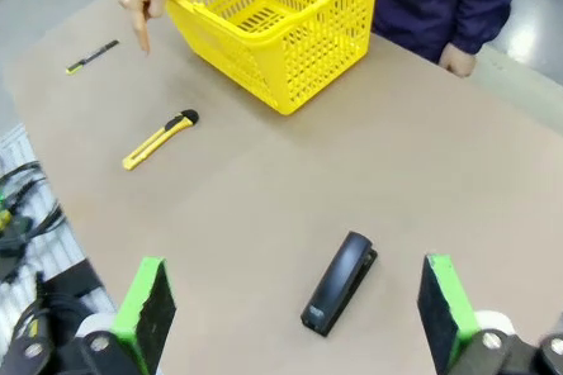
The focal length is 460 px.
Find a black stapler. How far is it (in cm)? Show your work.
Location: (349, 266)
Edges: (311, 328), (366, 238)
Apparent size = sqrt((366 - 311)^2 + (328 - 238)^2) = 105 px
True size: about 11.5 cm
Depth = focal length * true size / apparent size = 460 * 11.5 / 105 = 50.4 cm
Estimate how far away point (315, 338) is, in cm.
47.7
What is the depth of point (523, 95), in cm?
174.5
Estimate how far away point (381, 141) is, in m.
0.64
